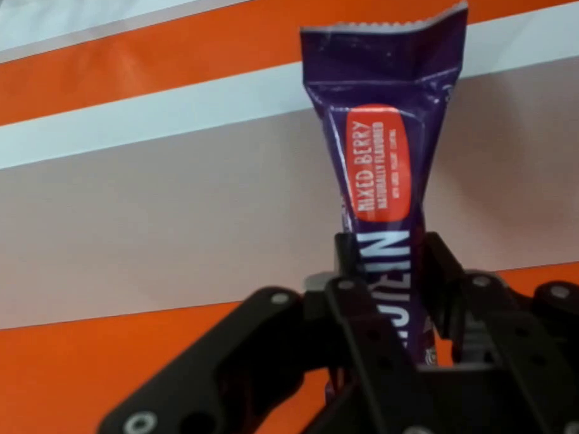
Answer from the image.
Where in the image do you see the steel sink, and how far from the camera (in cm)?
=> No steel sink in view, so I can't say.
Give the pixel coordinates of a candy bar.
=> column 379, row 161
